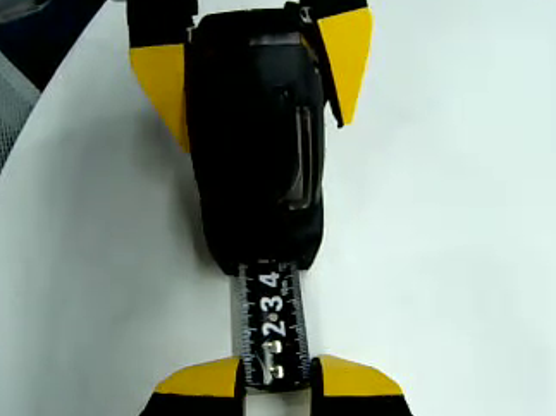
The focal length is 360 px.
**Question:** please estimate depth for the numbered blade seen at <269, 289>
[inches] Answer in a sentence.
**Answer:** The estimated depth of the numbered blade seen at <269, 289> from the camera is 5.2 in.

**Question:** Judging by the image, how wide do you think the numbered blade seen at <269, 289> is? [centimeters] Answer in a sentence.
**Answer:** The numbered blade seen at <269, 289> is roughly 2.2 cm across.

